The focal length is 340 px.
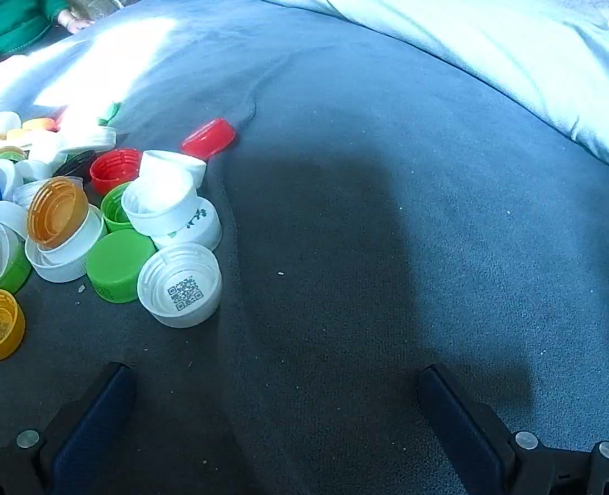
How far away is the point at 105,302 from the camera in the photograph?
12.4cm

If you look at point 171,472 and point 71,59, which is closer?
point 171,472

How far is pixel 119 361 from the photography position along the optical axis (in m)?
0.109

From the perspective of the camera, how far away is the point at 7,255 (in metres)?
0.116

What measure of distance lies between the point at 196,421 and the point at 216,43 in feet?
1.187

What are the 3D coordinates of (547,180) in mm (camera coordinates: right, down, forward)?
(147, -42, 166)

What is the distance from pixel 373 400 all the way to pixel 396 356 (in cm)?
1.8

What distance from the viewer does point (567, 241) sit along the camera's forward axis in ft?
0.452

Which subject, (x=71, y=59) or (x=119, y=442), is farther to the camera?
(x=71, y=59)

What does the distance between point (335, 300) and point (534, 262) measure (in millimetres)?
96

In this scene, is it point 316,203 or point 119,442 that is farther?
point 316,203

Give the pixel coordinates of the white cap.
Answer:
(180, 284)

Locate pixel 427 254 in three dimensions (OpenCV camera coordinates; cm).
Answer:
(5.1, 0.2, 13.6)

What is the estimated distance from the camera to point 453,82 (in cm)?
24.0

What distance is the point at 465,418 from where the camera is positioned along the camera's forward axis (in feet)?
0.248

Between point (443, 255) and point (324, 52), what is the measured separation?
23.0cm

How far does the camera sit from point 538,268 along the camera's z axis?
0.423ft

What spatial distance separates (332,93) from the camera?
0.726 feet
